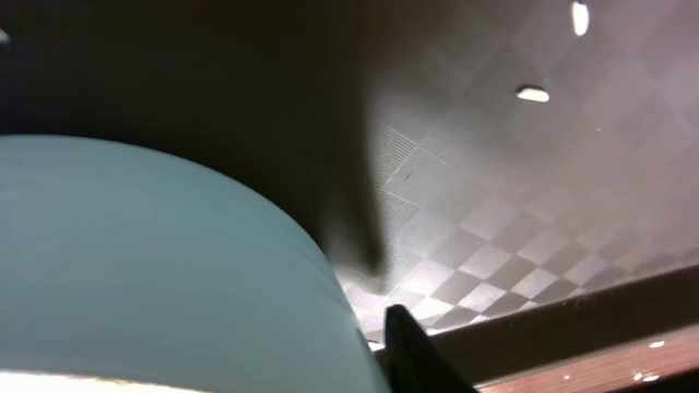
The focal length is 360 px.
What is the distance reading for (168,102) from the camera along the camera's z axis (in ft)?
0.20

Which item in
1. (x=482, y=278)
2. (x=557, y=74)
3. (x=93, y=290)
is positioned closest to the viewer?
(x=93, y=290)

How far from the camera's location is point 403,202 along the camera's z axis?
0.08 metres

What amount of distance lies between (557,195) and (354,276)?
0.187 feet

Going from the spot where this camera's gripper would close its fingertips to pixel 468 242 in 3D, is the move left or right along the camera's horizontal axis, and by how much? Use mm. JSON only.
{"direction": "right", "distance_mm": 32}

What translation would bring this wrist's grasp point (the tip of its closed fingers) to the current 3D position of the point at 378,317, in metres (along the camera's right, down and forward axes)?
(0.009, 0.003, 0.015)

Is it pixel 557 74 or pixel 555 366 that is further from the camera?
pixel 555 366

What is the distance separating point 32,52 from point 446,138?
2.83 inches

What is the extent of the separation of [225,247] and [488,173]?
0.194ft

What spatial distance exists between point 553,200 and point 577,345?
0.198 ft

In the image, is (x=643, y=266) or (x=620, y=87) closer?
(x=620, y=87)

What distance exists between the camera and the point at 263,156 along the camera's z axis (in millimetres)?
70

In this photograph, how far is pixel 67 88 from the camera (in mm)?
57

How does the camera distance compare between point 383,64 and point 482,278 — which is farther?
point 482,278

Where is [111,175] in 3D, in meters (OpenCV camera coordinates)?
(-0.040, -0.004, 0.058)

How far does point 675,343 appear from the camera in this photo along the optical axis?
169 mm

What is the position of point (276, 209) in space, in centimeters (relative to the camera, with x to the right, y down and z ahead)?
(-1.6, 0.3, 7.6)

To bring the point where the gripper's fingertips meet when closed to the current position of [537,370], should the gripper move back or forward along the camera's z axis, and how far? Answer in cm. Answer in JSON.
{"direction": "forward", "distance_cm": 2.0}

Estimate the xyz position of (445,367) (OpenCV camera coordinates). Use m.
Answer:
(0.016, 0.029, 0.061)

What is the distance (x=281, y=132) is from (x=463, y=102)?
0.04 metres

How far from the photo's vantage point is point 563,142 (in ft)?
0.26

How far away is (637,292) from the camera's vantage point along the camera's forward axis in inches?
4.91

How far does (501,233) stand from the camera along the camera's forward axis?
9.6 centimetres

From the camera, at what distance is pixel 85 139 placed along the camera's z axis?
0.06m

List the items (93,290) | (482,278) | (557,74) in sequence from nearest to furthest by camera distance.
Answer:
(93,290) < (557,74) < (482,278)

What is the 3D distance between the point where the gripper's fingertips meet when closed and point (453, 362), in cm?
4.8

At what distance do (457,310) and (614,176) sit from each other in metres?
0.06
